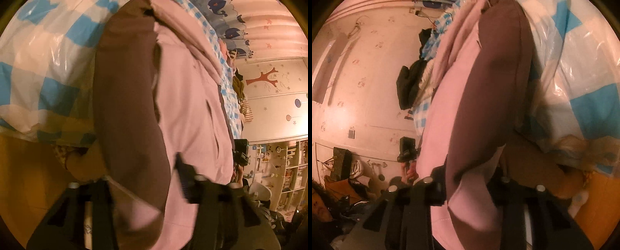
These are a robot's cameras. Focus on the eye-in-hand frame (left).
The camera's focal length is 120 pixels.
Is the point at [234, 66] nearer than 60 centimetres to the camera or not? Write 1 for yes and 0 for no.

0

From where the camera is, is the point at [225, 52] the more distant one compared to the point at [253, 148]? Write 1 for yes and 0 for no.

0

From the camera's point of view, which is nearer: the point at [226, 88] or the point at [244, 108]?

point at [226, 88]

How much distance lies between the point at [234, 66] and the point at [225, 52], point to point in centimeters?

24.0

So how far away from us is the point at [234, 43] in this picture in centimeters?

100.3

